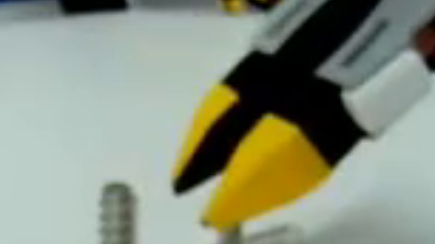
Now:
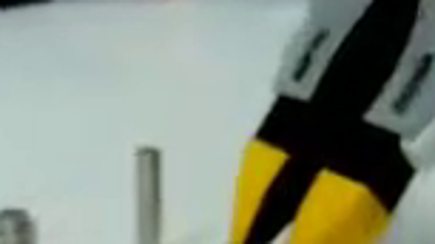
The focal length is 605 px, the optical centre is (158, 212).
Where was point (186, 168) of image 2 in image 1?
hidden
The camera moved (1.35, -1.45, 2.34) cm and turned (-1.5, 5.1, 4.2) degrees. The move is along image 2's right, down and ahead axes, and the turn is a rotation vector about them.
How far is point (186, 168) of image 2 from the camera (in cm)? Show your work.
In image 1: hidden, so can't triangulate
Estimated depth ≈ 39.4 cm
